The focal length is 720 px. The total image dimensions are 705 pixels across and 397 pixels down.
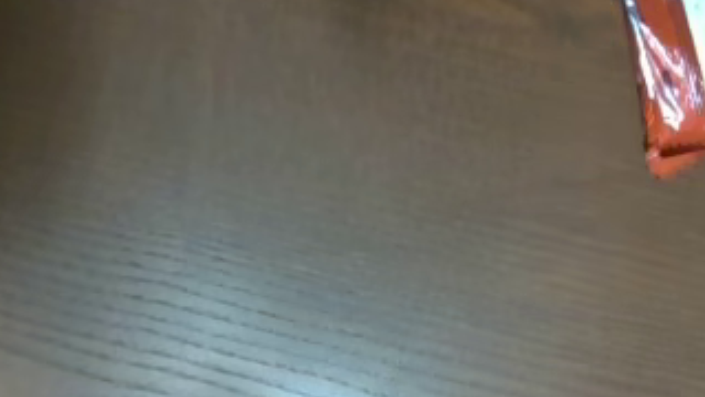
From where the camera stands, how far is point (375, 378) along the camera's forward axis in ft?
1.017

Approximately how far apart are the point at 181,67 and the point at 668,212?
21.1 cm

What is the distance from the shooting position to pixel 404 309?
0.306m

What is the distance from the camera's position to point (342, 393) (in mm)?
311

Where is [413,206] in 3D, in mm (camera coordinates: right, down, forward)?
(26, 4, 300)

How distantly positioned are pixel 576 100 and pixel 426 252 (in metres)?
0.088

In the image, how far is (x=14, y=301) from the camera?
1.000 ft

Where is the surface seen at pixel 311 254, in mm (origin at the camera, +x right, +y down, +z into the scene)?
(-17, 24, 303)

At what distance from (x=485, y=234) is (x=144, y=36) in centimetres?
15.8

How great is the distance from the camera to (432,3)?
290mm

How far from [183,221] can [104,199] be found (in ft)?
0.107

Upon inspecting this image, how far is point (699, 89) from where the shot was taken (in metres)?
0.267

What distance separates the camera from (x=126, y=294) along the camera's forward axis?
0.305m

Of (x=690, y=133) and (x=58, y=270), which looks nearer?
(x=690, y=133)

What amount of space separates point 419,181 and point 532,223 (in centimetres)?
5.2

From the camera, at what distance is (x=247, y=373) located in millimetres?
309

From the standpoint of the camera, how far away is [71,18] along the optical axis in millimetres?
290

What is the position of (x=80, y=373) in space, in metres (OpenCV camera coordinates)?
(-0.116, 0.076, 0.309)

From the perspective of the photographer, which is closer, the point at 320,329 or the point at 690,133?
the point at 690,133

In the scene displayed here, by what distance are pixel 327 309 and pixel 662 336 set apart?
150 millimetres
